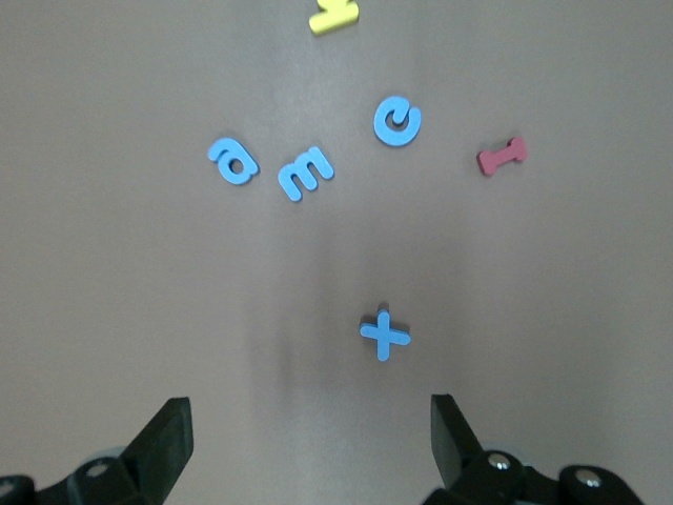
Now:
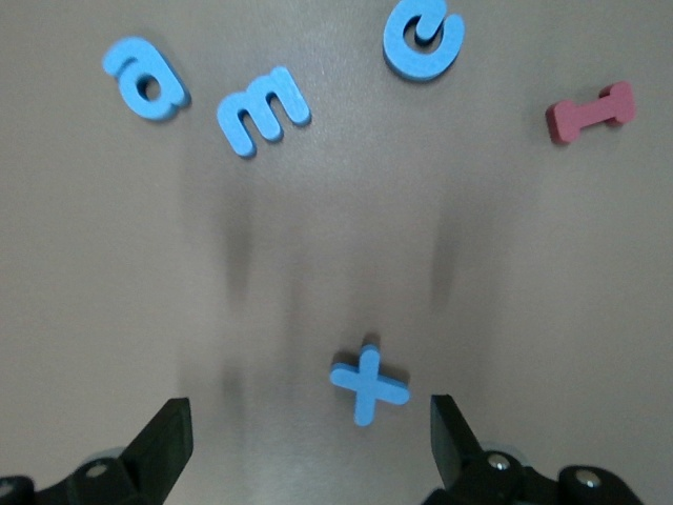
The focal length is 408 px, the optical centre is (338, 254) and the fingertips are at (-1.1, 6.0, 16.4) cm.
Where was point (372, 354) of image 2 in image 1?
[385, 314]
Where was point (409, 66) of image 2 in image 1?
[390, 139]
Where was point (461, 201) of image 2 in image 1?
[431, 216]
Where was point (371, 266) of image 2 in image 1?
[379, 260]
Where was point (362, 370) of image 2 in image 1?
[380, 325]
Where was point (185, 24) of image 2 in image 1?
[255, 126]
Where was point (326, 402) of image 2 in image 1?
[358, 348]
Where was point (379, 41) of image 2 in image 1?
[370, 125]
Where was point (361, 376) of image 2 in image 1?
[379, 329]
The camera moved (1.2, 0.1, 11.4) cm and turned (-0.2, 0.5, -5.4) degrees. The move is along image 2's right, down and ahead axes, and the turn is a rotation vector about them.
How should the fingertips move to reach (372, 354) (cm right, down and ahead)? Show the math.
Same point in image 1: (385, 314)
Lens distortion: small
Corrected for the turn = (385, 314) rotated by (0.2, -0.5, 5.4) degrees = (376, 316)
Shift in y = 316 - 354 = -38 px
Pixels from centre = 316 - 254 = 62 px
Depth = (focal length * move down - pixels from centre * move ahead) / shift = (408 * 0.1 - 62 * 11.4) / (-38) = (40.8 - 706.8) / (-38) = -666 / (-38) = 17.5 cm
Right of the camera = (x - centre x) * depth / focal length = (372 - 338) * 17.5 / 408 = 1.5 cm
Down from the camera = (y - centre y) * depth / focal length = (354 - 254) * 17.5 / 408 = 4.3 cm
From the fingertips = (right, down, depth) - fingertips = (1.5, 4.3, 17.5) - (-1.1, 6.0, 16.4) = (2.6, -1.7, 1.1) cm
Between the fingers? maybe
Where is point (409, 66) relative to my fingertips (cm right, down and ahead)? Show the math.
Same point in image 1: (390, 139)
Lens distortion: small
Corrected for the turn = (390, 139) rotated by (0.2, -0.5, 5.4) degrees = (397, 143)
Shift in y = 143 - 66 = 77 px
Pixels from centre = 143 - 254 = -111 px
Depth = (focal length * move down - pixels from centre * move ahead) / shift = (408 * 0.1 - (-111) * 11.4) / 77 = (40.8 - (-1265.4)) / 77 = 1306.2 / 77 = 17.0 cm
Right of the camera = (x - centre x) * depth / focal length = (409 - 338) * 17.0 / 408 = 3.0 cm
Down from the camera = (y - centre y) * depth / focal length = (66 - 254) * 17.0 / 408 = -7.8 cm
From the fingertips = (right, down, depth) - fingertips = (3.0, -7.8, 17.0) - (-1.1, 6.0, 16.4) = (4.1, -13.8, 0.6) cm
Between the fingers? no
